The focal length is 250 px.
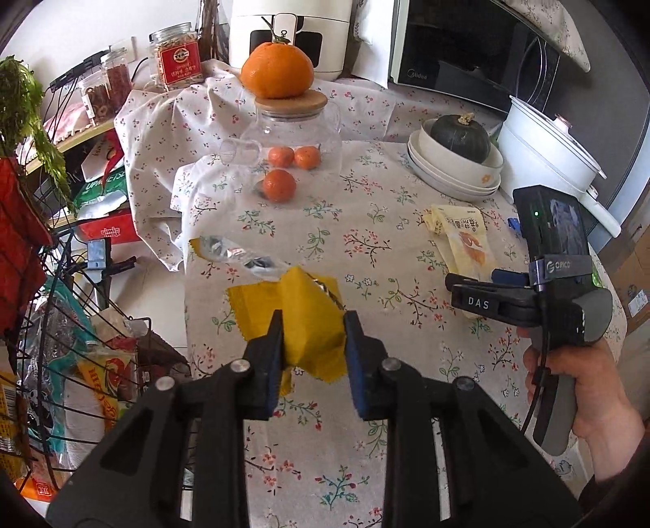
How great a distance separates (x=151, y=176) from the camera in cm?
40.8

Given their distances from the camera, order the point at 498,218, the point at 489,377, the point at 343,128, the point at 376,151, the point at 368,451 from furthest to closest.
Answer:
the point at 343,128 > the point at 376,151 > the point at 498,218 > the point at 489,377 > the point at 368,451

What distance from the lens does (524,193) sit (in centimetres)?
13.1

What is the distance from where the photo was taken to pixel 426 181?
1.129 feet

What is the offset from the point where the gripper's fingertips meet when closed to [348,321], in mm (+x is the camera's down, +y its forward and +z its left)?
(-6, -26, -15)

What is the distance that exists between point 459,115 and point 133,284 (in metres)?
0.85

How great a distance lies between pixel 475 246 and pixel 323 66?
1.327 ft

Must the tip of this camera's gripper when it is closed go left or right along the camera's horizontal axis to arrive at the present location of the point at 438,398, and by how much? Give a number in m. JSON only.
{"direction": "right", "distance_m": 0.040}

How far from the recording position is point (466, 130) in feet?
0.93

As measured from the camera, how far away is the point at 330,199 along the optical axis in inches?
12.63

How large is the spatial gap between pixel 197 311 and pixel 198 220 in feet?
0.40

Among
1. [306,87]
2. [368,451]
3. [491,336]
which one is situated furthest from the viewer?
[306,87]

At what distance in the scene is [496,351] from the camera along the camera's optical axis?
7.88 inches

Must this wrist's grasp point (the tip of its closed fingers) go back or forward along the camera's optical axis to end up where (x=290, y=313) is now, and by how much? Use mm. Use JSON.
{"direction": "back", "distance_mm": 25}

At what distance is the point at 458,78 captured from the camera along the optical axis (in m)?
0.33

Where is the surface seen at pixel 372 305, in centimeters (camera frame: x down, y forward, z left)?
(4.7, 23.2, -5.6)

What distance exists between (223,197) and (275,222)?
0.281ft

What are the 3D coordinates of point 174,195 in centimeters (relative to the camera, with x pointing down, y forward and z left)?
(-11.6, 41.8, 27.0)

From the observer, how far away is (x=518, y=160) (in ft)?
0.99

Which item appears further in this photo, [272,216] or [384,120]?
[384,120]

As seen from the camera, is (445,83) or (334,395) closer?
(334,395)

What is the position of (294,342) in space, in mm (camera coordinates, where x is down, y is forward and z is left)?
(34, 95, 8)

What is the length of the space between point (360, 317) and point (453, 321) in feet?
0.33

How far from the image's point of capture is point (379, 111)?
404mm

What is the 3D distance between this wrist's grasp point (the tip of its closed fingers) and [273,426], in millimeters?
109

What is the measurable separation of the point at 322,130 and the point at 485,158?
256 millimetres

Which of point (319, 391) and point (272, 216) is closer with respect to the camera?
point (319, 391)
